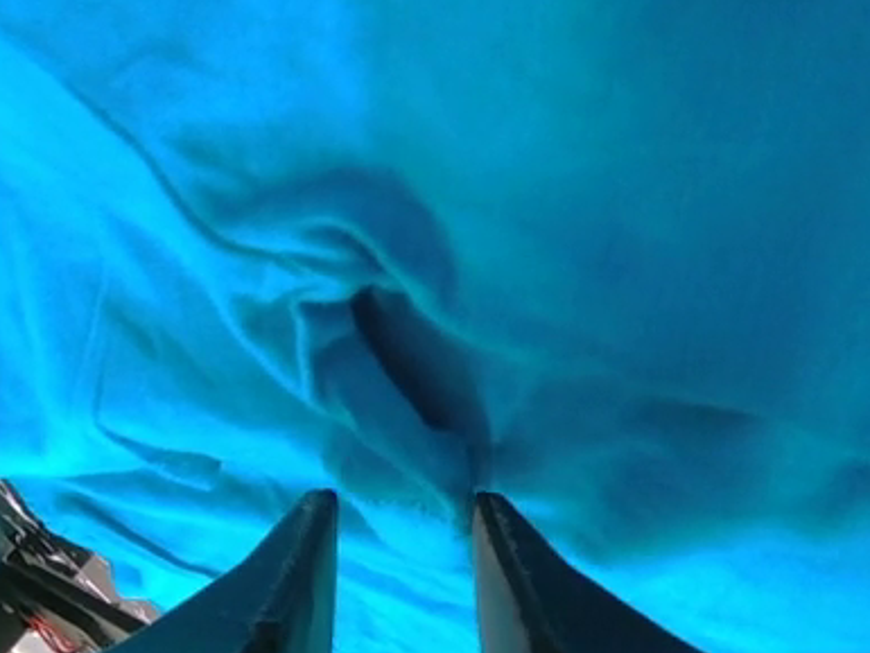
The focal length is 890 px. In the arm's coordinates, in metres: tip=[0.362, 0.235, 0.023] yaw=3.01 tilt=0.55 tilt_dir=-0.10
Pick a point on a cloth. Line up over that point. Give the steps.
Cloth: pixel (663, 193)
Going straight down, the gripper lands at: (407, 502)
Offset right in the image ≈ 0.028 m
Offset up in the image ≈ 0.074 m
Image right, in the arm's axes = (cos(yaw), sin(yaw)) = (cos(3.01), sin(3.01)) = (-0.991, 0.131)
Image up, in the arm's axes = (-sin(yaw), cos(yaw)) = (-0.131, -0.991)
Move = offset right · image right + offset up · image up = 0.028 · (-0.991, 0.131) + 0.074 · (-0.131, -0.991) = (-0.037, -0.070) m
Target = tip + move = (0.362, 0.235) + (-0.037, -0.070) = (0.325, 0.165) m
Length of the move = √((-0.037)² + (-0.070)²) = 0.079 m
Lined up before moving (within 0.02 m)? 0.079 ≥ 0.02, so no
